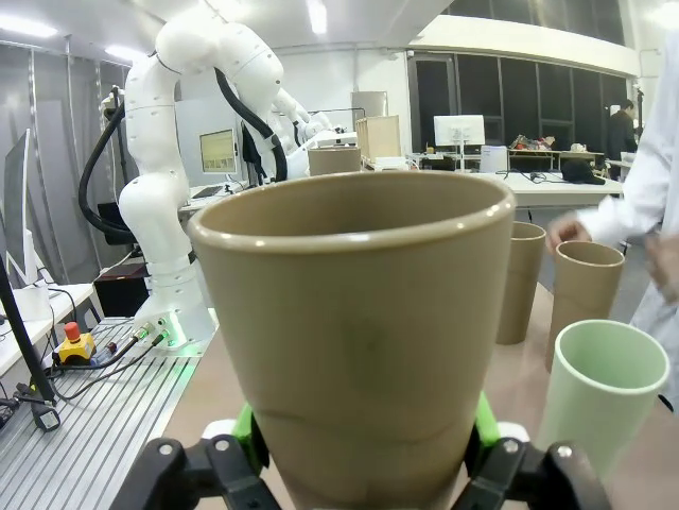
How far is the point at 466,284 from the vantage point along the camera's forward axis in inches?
2.46

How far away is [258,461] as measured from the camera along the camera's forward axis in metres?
0.098

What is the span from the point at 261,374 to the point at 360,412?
2.1 cm

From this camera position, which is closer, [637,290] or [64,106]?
[637,290]

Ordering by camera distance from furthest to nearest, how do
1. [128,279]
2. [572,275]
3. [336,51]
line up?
1. [336,51]
2. [128,279]
3. [572,275]

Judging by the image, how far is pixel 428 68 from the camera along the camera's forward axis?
5131 mm

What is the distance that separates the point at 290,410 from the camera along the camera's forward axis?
0.074m

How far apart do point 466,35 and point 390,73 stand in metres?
1.341

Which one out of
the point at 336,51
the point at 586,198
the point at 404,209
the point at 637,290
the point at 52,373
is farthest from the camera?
the point at 336,51

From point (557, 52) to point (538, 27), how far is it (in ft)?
1.679

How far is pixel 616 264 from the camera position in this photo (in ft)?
1.101

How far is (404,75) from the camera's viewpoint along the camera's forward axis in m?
5.109

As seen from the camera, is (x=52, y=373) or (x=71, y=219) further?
(x=71, y=219)

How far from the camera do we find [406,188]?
0.366ft

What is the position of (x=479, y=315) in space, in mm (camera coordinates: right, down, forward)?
(26, 9, 68)

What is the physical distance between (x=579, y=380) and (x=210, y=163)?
10.795 ft

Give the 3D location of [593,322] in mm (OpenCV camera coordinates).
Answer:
(194, 43, 245)

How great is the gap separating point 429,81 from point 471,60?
30.64 inches

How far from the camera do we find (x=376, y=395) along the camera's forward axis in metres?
0.068

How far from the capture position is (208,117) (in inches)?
159.13

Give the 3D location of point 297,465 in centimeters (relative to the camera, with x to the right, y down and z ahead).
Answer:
(-1.1, 5.0, 8.6)

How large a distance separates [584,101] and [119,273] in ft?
22.410

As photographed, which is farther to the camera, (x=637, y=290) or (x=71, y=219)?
(x=71, y=219)
